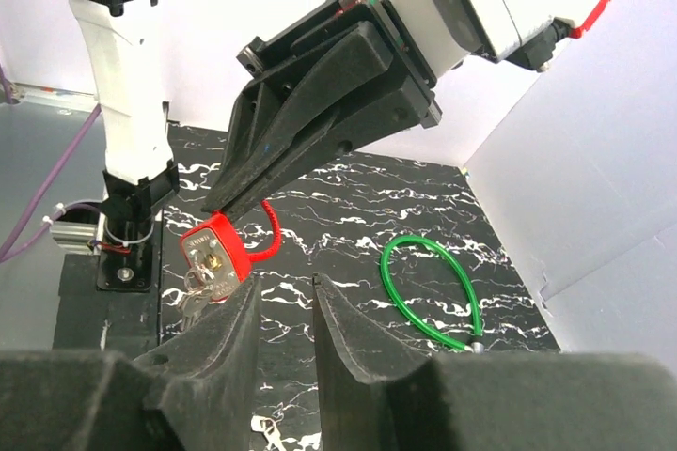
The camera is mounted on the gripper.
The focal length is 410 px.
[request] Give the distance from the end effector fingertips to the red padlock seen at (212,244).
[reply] 4.2 cm
